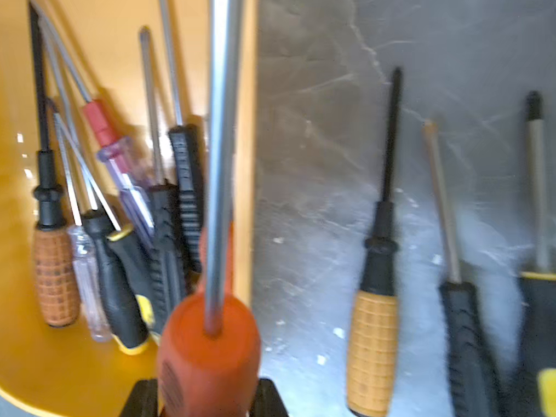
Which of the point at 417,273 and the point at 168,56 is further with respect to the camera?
the point at 417,273

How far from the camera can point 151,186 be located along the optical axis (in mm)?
193

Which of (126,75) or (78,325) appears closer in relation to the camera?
(126,75)

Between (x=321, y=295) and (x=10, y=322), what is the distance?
185 mm

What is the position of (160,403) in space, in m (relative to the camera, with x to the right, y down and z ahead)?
(-0.028, 0.043, 0.084)

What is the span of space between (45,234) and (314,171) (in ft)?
0.529

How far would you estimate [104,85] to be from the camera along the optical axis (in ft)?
0.635

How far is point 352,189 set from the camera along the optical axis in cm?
21.1

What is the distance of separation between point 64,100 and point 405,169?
0.626 ft

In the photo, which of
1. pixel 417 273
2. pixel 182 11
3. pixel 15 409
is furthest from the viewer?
pixel 15 409

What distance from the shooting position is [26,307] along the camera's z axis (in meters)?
0.207

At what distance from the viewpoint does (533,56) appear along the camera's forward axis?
7.65 inches

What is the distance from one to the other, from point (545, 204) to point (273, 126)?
127mm

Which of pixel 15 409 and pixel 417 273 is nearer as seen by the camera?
pixel 417 273

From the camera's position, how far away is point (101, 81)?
19.3 centimetres

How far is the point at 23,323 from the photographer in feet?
0.665

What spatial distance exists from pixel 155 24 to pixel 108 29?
0.093 ft

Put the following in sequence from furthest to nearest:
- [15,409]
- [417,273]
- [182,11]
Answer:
1. [15,409]
2. [417,273]
3. [182,11]

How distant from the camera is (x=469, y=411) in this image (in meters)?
0.189

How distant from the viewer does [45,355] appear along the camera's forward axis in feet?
0.661

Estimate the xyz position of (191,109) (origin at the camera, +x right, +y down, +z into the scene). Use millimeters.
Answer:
(-46, -50, 192)

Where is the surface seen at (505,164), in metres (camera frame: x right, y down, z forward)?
(0.099, -0.020, 0.197)

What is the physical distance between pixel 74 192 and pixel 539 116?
236mm
